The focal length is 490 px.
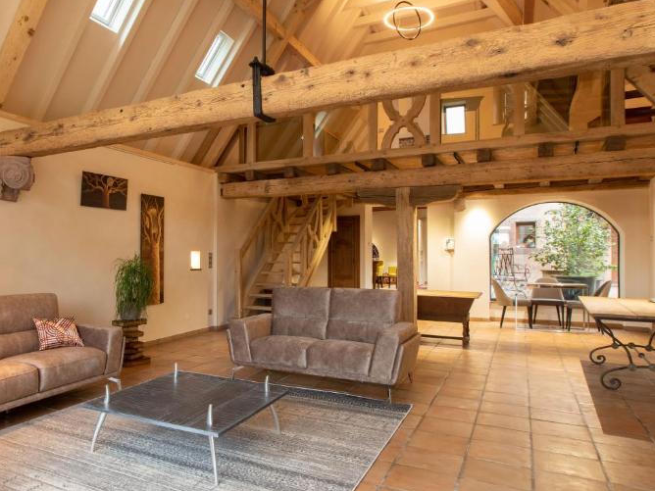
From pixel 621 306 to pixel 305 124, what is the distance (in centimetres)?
454

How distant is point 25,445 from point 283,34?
5855 mm

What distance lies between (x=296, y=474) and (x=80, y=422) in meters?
1.80

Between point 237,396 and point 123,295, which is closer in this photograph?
point 237,396

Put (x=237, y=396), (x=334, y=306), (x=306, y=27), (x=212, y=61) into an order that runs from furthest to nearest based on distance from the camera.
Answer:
(x=306, y=27) → (x=212, y=61) → (x=334, y=306) → (x=237, y=396)

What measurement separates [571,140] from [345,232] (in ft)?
20.7

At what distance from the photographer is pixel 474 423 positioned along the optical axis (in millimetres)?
4093

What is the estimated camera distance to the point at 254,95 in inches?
129

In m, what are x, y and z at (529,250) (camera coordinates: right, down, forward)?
(4.99, 0.08, 13.15)

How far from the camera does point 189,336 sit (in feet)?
24.3

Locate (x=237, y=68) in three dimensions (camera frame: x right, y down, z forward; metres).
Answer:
(-1.29, -2.53, 6.74)

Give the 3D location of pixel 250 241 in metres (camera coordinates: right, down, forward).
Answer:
(-1.42, -0.08, 8.77)

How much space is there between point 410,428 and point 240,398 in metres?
1.36

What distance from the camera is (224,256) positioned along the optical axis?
835 centimetres

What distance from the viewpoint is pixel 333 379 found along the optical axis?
5.26 m

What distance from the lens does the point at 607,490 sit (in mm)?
3084

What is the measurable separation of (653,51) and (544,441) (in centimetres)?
266

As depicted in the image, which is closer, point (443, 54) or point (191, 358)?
point (443, 54)

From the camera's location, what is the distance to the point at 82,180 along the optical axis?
5.46 m

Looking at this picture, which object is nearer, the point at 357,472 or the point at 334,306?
the point at 357,472

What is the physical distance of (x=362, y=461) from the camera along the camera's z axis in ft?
10.7

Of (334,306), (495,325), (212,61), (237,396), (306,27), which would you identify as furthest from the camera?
(495,325)

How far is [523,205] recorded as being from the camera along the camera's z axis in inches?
384
